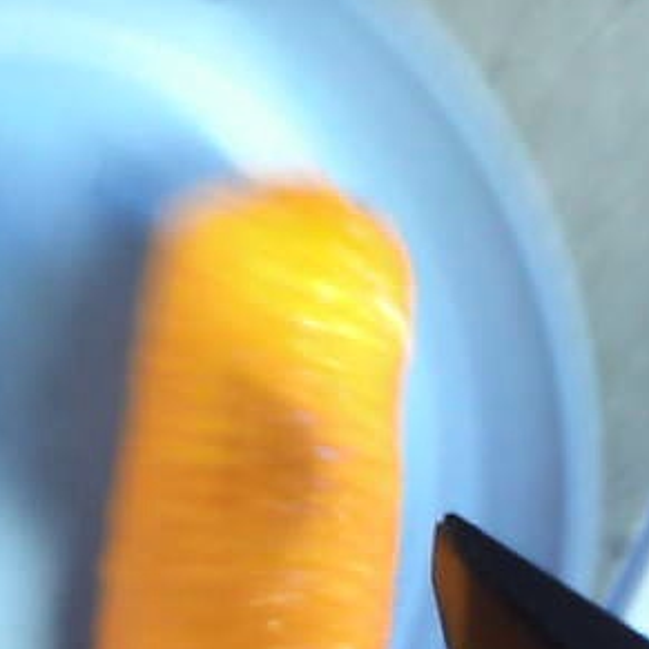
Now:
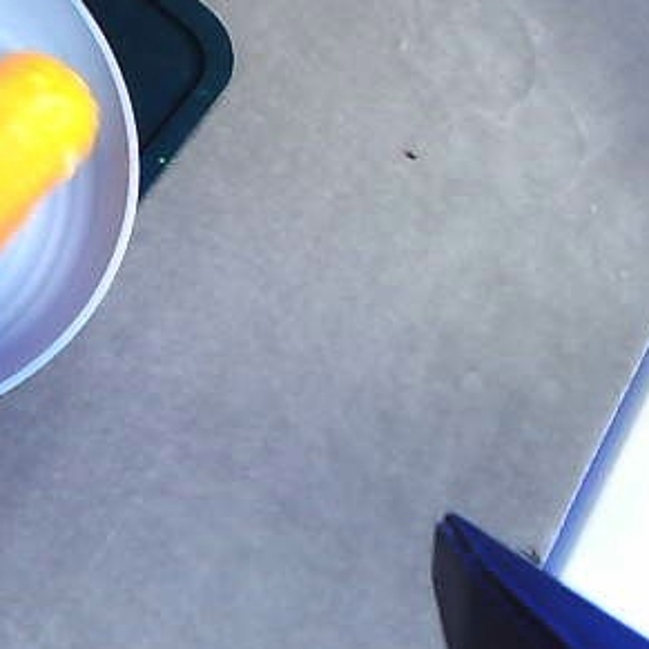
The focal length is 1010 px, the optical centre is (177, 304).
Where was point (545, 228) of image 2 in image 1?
[642, 166]
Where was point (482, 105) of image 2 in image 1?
[575, 21]
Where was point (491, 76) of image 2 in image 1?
out of view
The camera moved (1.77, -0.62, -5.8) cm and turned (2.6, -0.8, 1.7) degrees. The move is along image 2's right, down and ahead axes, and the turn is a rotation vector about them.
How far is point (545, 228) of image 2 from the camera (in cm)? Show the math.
Same point in image 1: (642, 166)
Lens distortion: small
Without the rotation = (642, 166) rotated by (-2.6, 0.8, -1.7) degrees = (653, 198)
Shift in x = 653 - 545 = 108 px
Pixels from centre = 653 - 177 = 476 px
Depth = (focal length * move right - pixels from centre * move ahead) / shift = (1010 * 1.77 - 476 * (-5.8)) / 108 = (1787.7 - (-2760.8)) / 108 = 4548.5 / 108 = 42.1 cm
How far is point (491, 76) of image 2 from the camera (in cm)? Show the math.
Same point in image 1: out of view, so can't triangulate
Depth by eye: about 44.0 cm
